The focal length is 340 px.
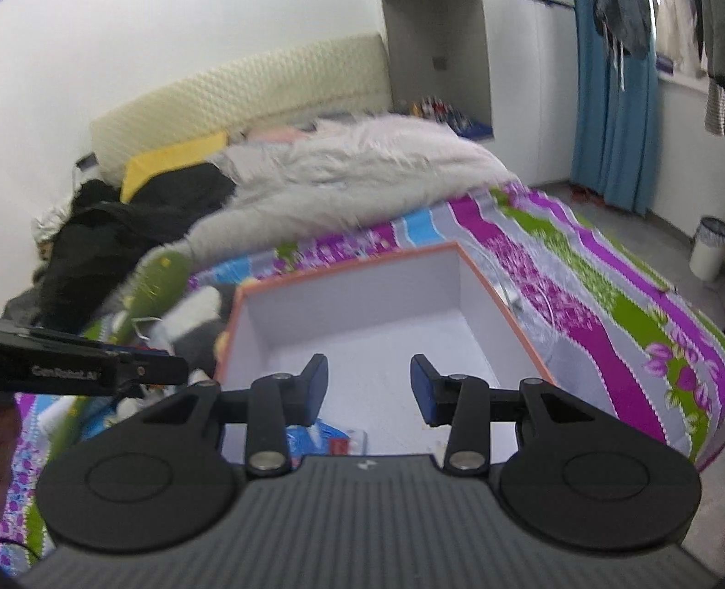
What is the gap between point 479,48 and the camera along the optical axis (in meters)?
1.384

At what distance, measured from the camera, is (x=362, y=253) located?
65.1 cm

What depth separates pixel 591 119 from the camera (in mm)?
1590

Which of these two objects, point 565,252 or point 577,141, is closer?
point 565,252

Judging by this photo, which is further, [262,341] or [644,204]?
[644,204]

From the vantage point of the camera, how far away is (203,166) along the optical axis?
948 millimetres

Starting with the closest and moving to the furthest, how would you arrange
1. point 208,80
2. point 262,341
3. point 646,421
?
1. point 646,421
2. point 262,341
3. point 208,80

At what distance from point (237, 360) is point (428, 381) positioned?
330 mm

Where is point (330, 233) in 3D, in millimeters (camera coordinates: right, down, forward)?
(-67, -127, 700)

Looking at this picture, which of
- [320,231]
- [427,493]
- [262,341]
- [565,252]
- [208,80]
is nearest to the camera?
[427,493]

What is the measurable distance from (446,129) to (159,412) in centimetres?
148.0

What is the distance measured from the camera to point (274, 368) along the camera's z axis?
1.567 feet

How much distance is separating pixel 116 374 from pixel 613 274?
0.682m

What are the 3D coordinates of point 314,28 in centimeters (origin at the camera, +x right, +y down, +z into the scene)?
(-28.3, -149.1, 147.7)

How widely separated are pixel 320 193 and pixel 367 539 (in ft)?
2.441

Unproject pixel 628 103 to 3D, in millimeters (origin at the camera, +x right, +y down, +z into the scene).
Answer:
(1503, -1063, 1248)

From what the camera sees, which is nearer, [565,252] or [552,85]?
[565,252]

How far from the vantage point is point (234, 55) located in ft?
4.791

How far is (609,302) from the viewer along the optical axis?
0.448 m

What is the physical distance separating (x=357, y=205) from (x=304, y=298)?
1.071 feet

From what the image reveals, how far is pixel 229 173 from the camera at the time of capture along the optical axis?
3.209 ft

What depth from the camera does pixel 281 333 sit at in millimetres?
495

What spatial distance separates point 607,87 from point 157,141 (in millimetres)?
2681
